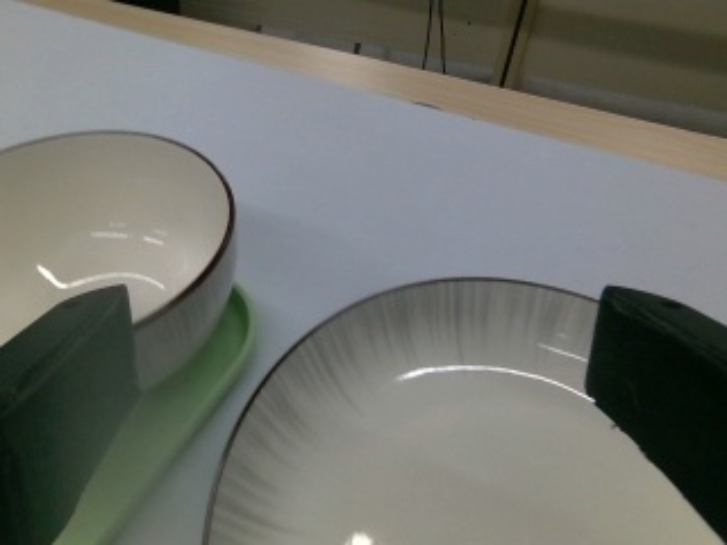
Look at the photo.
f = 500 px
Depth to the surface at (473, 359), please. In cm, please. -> 19.8
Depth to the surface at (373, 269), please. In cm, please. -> 24.6
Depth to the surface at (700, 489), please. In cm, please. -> 7.3
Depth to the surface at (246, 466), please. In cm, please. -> 14.5
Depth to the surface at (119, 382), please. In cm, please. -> 7.5
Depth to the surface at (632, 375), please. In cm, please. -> 8.3
